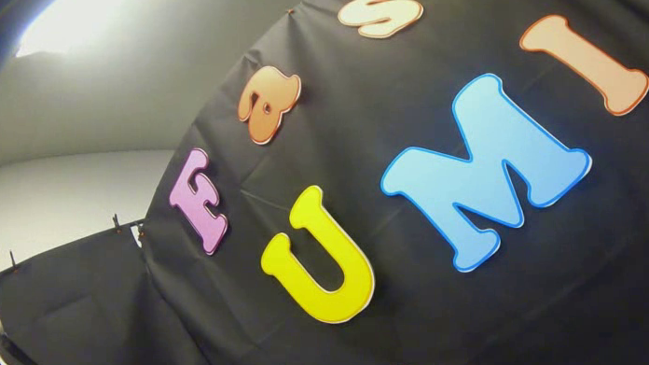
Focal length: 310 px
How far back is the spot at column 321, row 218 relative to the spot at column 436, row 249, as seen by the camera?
About 12.9 centimetres.

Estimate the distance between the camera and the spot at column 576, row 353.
About 31.4 centimetres.

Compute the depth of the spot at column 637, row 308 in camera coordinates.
About 26.4 centimetres.

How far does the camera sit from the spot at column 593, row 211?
About 35.3 centimetres.

